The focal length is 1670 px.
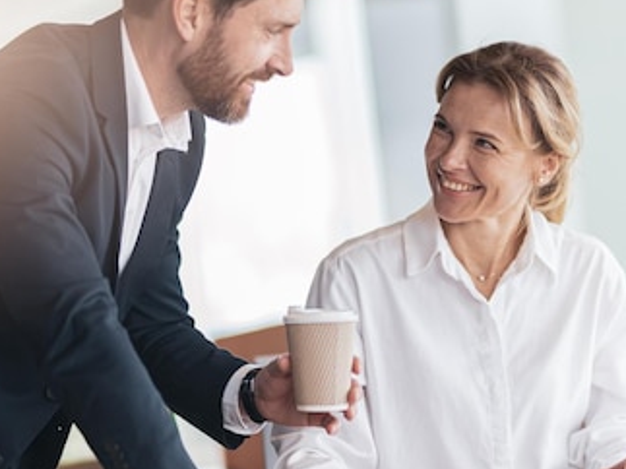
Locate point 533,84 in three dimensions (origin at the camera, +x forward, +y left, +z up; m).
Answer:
(2.61, -0.35, 0.24)

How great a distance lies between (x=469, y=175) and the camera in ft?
8.30

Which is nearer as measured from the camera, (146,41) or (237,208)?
(146,41)

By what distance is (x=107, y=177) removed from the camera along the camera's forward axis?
192cm

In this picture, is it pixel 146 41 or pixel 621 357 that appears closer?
pixel 146 41

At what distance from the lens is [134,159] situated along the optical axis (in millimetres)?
2018

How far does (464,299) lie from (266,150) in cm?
289

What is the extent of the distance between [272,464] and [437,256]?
42 cm

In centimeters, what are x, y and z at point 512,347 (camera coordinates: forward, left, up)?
(249, -30, -17)

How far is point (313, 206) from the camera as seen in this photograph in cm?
575

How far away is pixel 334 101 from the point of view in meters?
6.42

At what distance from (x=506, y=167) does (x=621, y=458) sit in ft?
1.61

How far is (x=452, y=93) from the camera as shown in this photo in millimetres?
2617

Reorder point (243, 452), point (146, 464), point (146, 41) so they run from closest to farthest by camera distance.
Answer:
point (146, 464) → point (146, 41) → point (243, 452)

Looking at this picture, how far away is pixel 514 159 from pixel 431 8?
1473mm

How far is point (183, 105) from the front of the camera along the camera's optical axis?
2.04 meters

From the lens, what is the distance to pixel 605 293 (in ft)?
8.31

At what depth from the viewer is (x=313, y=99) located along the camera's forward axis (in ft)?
20.3

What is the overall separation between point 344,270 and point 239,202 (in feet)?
9.59

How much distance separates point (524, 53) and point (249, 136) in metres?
2.67

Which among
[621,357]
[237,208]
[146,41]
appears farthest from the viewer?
[237,208]

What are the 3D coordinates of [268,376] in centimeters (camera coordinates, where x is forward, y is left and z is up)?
(204, 5, -17)

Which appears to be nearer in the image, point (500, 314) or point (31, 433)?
point (31, 433)
